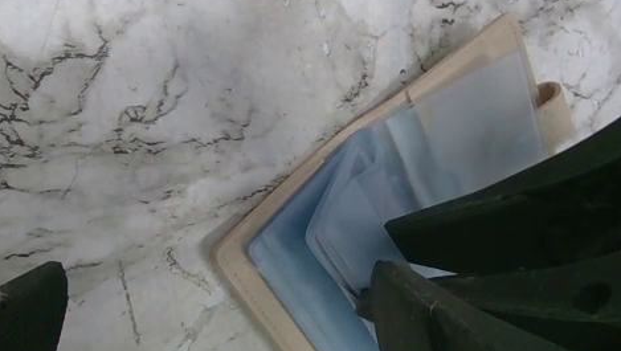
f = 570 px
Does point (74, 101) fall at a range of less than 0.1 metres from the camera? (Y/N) N
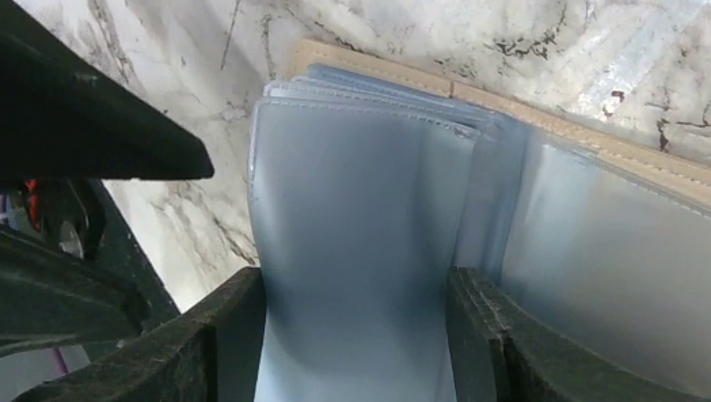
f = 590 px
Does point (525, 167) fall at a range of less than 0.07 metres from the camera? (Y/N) N
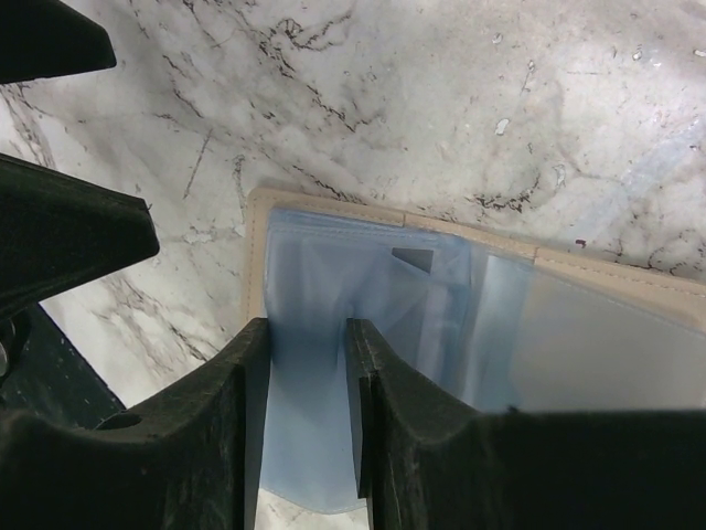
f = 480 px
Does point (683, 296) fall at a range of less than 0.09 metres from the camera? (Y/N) N
